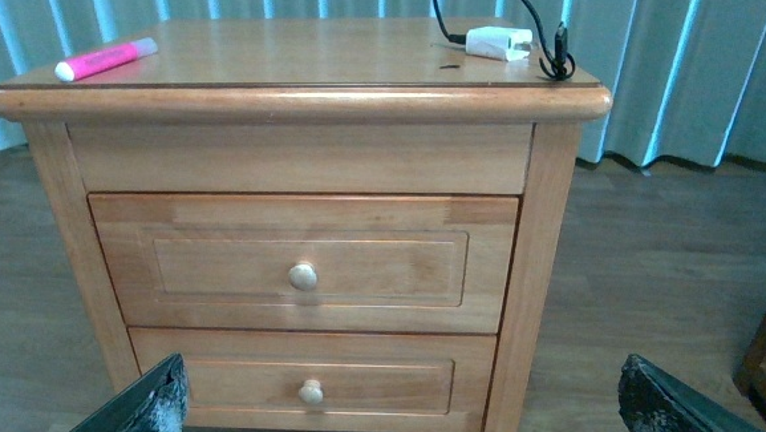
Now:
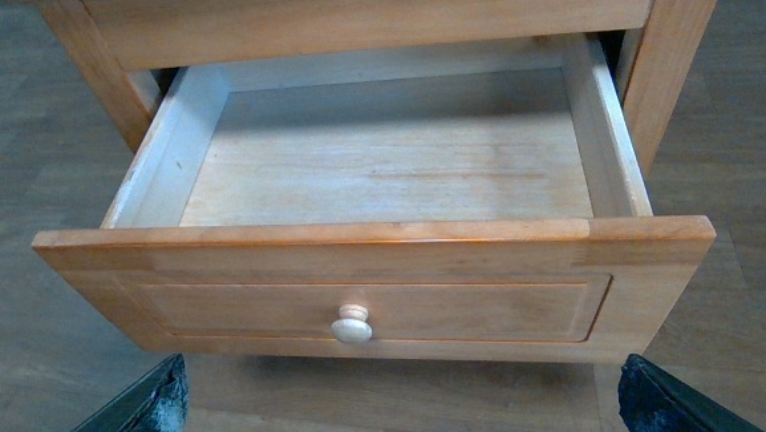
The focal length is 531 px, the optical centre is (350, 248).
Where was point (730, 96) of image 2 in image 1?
[608, 294]
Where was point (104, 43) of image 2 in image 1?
[75, 163]
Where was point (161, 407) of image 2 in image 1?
on the gripper
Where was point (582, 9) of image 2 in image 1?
[475, 175]
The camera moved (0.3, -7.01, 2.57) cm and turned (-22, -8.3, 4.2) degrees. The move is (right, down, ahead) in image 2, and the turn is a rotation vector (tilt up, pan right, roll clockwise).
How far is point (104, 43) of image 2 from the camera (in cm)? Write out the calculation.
Same point in image 1: (75, 163)
Lens distortion: small
Corrected for the turn = (75, 163) rotated by (22, 8.3, -4.2) degrees = (124, -37)
Shift in y = -37 - 43 = -80 px
Pixels from centre = -37 - 248 = -285 px
Depth = (focal length * move down - pixels from centre * move ahead) / shift = (531 * (-7.01) - (-285) * 2.57) / (-80) = (-3722.31 - (-732.45)) / (-80) = -2989.86 / (-80) = 37.4 cm
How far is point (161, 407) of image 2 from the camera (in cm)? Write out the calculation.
Same point in image 1: it moves with the camera, so can't triangulate
Estimated depth ≈ 8.6 cm
